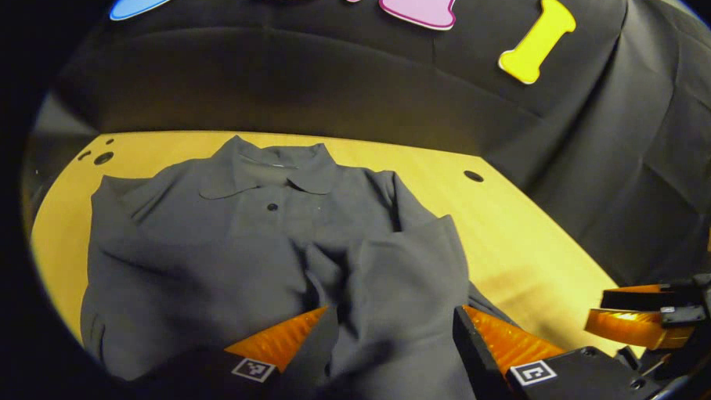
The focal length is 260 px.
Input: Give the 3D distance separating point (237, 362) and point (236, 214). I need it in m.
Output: about 0.260m
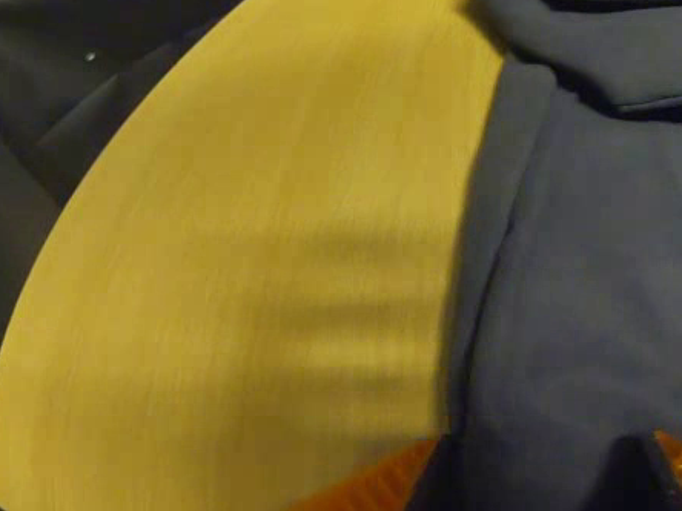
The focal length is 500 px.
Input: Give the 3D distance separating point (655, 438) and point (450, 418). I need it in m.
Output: about 0.065m
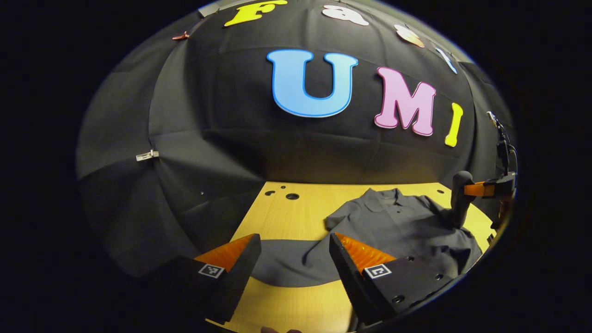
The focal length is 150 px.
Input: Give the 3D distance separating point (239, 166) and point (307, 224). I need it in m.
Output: about 0.395m
